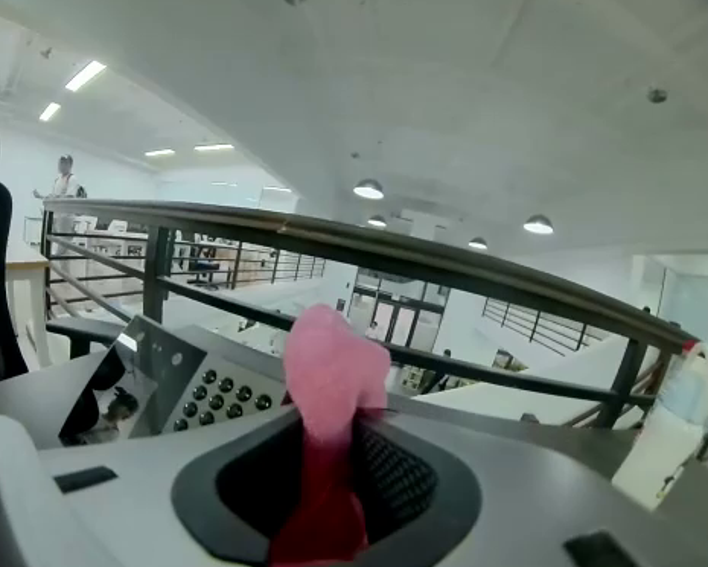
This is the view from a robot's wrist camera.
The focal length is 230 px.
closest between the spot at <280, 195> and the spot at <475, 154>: The spot at <475, 154>
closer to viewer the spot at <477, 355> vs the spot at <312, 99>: The spot at <312, 99>
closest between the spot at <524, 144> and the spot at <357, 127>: The spot at <524, 144>
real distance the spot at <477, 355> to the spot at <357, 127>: 7.69m
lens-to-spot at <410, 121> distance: 3.33m
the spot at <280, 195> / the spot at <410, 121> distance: 3.50m
